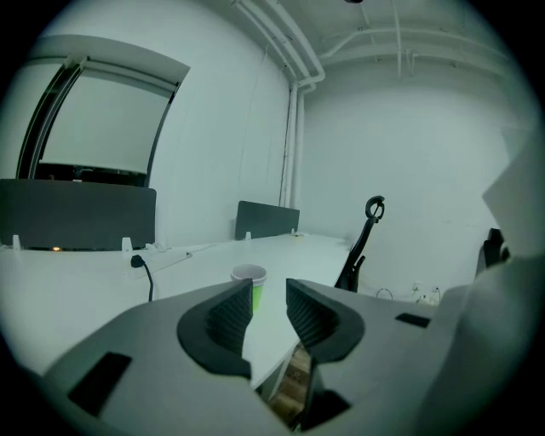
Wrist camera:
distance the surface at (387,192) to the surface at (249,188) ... 134.6 centimeters
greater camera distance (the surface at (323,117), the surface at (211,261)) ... The surface at (323,117)
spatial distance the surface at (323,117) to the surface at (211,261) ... 192.7 centimeters
